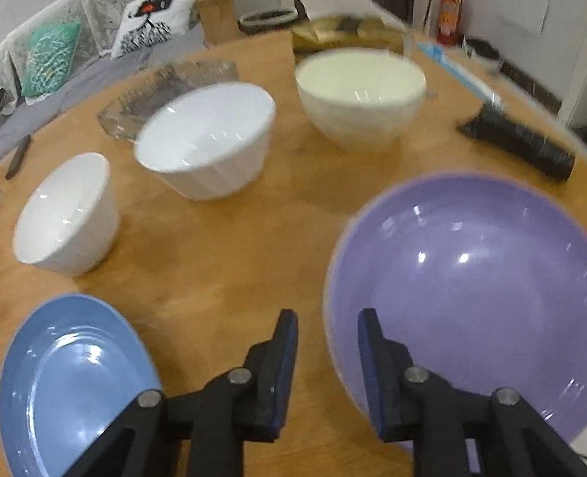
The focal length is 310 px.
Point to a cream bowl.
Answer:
(362, 100)

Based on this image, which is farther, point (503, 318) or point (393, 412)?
point (503, 318)

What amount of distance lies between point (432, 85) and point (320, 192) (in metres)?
0.255

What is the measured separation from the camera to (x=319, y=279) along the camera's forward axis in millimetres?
205

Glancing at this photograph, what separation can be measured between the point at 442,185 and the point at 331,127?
0.343ft

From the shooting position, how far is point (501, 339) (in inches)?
5.90

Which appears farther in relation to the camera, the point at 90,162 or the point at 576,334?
the point at 90,162

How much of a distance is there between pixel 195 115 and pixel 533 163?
0.345m

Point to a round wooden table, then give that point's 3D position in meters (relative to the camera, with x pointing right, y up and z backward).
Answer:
[240, 261], at (-0.039, -0.017, -0.220)

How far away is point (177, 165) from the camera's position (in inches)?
10.46

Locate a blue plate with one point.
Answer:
[67, 380]

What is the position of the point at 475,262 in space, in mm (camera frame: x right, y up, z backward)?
(125, -17, -183)

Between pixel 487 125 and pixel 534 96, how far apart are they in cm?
153.1

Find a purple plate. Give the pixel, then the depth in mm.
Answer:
(474, 301), 169 mm

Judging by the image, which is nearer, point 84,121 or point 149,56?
point 84,121

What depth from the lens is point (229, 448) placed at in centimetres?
5.3

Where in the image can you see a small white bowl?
[64, 216]

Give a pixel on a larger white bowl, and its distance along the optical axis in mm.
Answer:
(206, 142), 282 mm

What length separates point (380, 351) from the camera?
88mm

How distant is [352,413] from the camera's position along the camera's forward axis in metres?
0.151

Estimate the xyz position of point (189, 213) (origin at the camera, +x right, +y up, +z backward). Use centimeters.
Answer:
(-9.2, 2.1, -25.5)

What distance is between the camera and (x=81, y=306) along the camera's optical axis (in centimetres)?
18.7

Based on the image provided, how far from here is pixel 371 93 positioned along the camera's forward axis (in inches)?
11.42
